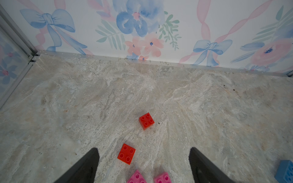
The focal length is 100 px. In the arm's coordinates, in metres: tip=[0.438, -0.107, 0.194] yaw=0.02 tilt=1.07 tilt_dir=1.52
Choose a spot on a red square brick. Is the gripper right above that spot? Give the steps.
Red square brick: at (126, 154)
Going straight down, the gripper lands at: (134, 161)
Offset right in the image ~ -0.019 m
Offset up in the image ~ 0.012 m
Image right, in the arm's axes = (cos(yaw), sin(yaw)) = (cos(0.02), sin(0.02)) = (1.000, 0.020)
Image up, in the arm's axes = (-sin(yaw), cos(yaw)) = (-0.020, 1.000)
Move = offset right * image right + offset up * image up = -0.019 * (1.000, 0.020) + 0.012 * (-0.020, 1.000) = (-0.019, 0.012) m
Goal = tip + move = (0.438, -0.107) + (-0.019, 0.012) = (0.419, -0.095) m
Distance to move = sqrt((-0.019)**2 + 0.012**2) = 0.022 m
Lined up (within 0.02 m)? 0.022 >= 0.02, so no
